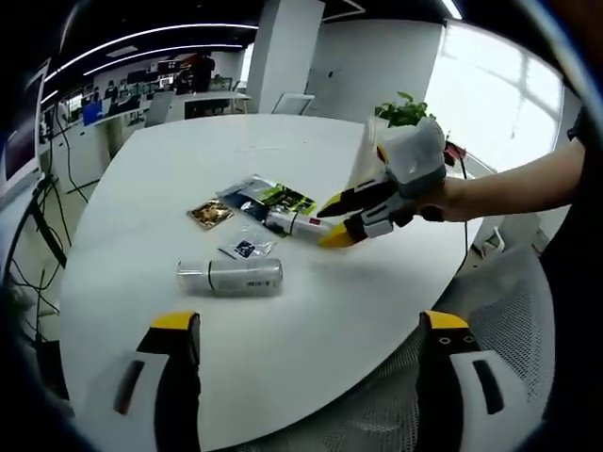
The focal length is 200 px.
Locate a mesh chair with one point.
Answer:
[509, 312]

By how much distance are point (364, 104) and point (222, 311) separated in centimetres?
317.6

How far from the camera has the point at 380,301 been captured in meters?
0.241

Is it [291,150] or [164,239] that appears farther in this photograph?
[291,150]

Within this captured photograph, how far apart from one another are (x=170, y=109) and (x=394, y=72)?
2853 mm

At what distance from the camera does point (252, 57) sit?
7.190ft

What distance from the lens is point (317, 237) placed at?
1.031 ft

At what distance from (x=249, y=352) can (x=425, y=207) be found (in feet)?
0.842

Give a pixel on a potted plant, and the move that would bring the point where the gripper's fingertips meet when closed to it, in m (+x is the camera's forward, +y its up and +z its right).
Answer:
(404,108), offset (0.705, 0.667, 0.525)

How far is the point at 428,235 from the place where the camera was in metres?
0.384

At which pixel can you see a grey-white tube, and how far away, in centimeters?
(231, 277), 20.2 centimeters

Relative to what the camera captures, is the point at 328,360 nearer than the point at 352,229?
Yes

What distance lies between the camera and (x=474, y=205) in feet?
0.588

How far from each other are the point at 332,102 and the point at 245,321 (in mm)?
3584

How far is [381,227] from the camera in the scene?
220 millimetres

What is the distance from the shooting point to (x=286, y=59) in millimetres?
2109

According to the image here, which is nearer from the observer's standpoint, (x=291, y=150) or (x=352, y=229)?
(x=352, y=229)

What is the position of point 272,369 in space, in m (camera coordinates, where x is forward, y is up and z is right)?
(0.156, -0.142, -0.033)

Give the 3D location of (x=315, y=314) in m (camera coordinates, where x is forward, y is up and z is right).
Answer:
(0.214, -0.104, 0.010)

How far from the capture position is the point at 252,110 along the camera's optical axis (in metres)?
2.595
